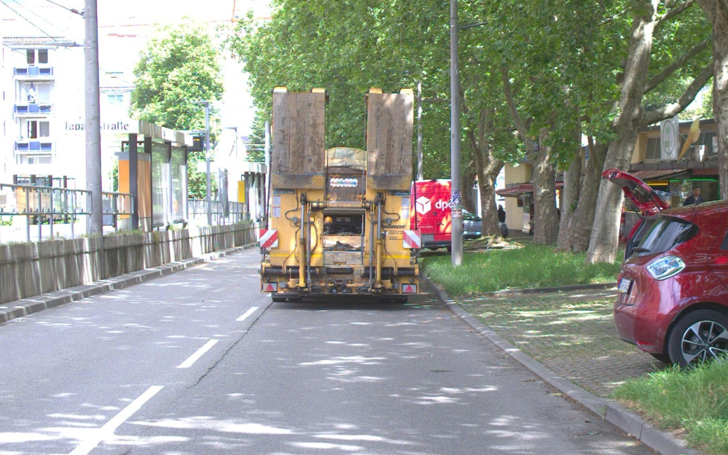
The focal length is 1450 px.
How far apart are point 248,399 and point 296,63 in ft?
153

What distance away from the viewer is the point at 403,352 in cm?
1623

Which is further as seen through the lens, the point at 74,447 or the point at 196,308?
the point at 196,308

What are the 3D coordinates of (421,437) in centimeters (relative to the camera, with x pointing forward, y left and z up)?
(1027, -41, -148)

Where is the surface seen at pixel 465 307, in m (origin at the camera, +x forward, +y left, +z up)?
(23.35, -1.64, -1.28)

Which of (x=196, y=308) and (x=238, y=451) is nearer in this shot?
(x=238, y=451)

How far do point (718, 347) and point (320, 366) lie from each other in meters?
4.25

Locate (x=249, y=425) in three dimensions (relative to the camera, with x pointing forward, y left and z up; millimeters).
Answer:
(10668, 846, -1451)

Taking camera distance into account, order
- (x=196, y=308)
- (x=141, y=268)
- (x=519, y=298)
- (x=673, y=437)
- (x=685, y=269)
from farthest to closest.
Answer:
(x=141, y=268) > (x=519, y=298) > (x=196, y=308) > (x=685, y=269) > (x=673, y=437)

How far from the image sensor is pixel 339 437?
1024cm

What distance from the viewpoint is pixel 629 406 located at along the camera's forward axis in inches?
427

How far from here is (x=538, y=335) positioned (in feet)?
59.3

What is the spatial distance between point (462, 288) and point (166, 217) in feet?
40.1

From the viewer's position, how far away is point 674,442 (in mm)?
9386

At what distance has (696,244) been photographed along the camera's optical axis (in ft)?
41.2

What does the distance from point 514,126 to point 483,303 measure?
31.5m

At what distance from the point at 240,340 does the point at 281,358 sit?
2.16 meters

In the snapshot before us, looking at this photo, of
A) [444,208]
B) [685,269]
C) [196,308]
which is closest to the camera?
[685,269]

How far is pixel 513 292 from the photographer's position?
25.8 meters

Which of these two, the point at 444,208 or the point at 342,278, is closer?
the point at 342,278

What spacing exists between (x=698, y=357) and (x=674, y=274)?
2.50ft

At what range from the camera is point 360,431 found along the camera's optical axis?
34.3 feet

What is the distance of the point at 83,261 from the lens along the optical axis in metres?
25.7
